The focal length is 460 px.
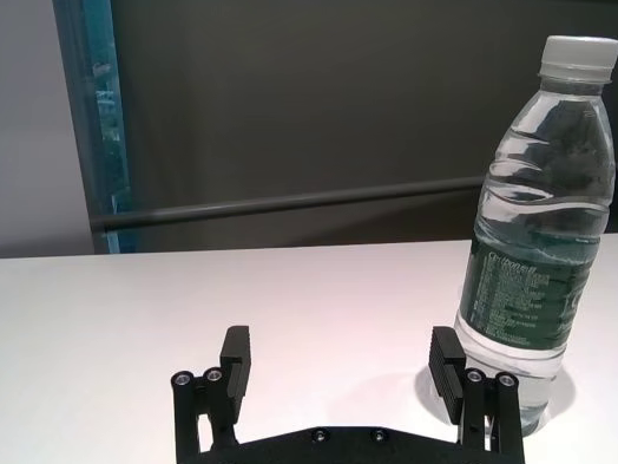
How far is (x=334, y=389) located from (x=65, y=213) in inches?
16.21

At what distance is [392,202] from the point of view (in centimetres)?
102.0

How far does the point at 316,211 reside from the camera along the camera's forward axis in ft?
3.218

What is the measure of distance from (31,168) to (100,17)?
341 mm

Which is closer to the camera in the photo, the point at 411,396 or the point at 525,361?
the point at 525,361

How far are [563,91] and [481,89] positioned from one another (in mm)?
828

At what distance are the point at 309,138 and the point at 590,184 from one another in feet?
2.390

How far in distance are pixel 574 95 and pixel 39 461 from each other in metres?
0.346

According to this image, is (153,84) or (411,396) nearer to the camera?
(411,396)

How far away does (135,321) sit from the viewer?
39.3cm

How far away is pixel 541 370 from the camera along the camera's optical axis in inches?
10.31

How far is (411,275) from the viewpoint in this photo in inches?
18.58

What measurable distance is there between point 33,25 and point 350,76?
1.842ft

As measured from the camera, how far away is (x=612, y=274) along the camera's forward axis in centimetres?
48.2

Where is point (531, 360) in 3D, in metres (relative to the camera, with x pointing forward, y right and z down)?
(0.257, 0.124, 0.072)

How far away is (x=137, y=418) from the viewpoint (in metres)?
0.297

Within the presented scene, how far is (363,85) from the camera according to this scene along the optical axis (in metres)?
0.899

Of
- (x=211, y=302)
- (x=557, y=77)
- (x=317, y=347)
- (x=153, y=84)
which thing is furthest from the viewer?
(x=153, y=84)

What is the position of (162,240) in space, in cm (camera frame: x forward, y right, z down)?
(91.7, -28.9, 1.6)

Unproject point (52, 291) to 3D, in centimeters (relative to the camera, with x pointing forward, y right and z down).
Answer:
(43.4, -23.9, 5.5)

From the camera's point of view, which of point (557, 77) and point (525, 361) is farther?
point (525, 361)

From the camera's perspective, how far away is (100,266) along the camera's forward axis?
1.572ft

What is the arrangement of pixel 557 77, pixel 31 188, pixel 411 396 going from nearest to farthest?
pixel 557 77 < pixel 411 396 < pixel 31 188
